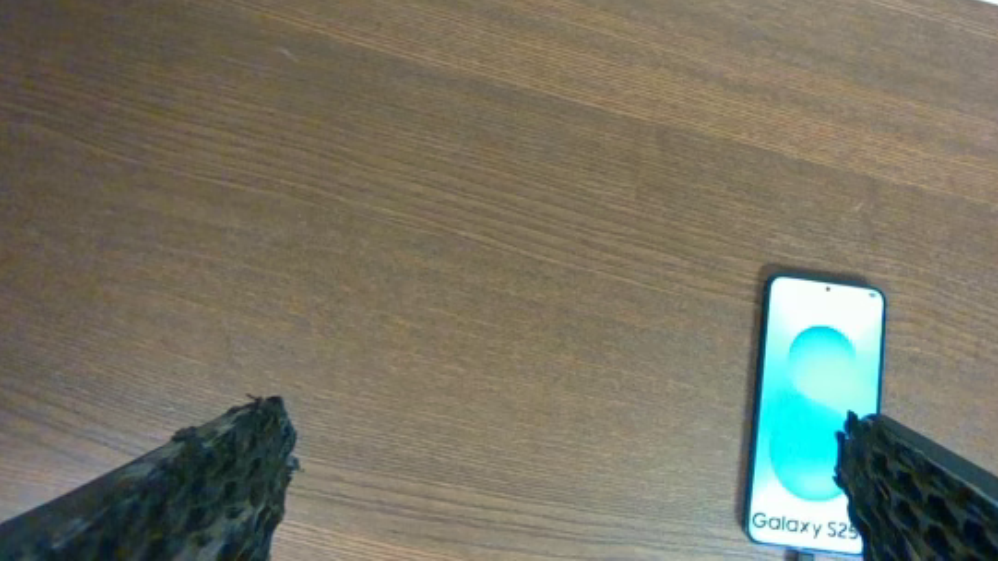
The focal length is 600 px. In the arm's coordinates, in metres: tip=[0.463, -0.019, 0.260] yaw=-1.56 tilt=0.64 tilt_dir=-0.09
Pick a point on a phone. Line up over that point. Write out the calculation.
Phone: pixel (819, 377)
Spot straight below the gripper: (540, 367)
Offset right in the picture ≈ 0.170 m
Offset up in the picture ≈ -0.005 m
Picture right, in the arm's axes = (cos(yaw), sin(yaw)) = (cos(-1.56), sin(-1.56)) = (0.011, -1.000)
Picture up, in the arm's axes = (-sin(yaw), cos(yaw)) = (1.000, 0.011)
Move = offset right × picture right + offset up × picture up = 0.170 × (0.011, -1.000) + (-0.005) × (1.000, 0.011) = (-0.003, -0.170) m
New position = tip + move = (0.463, -0.019) + (-0.003, -0.170) = (0.460, -0.189) m
Distance to move = √((-0.003)² + (-0.170)²) = 0.170 m
Lined up before moving (within 0.02 m)? 0.170 ≥ 0.02, so no
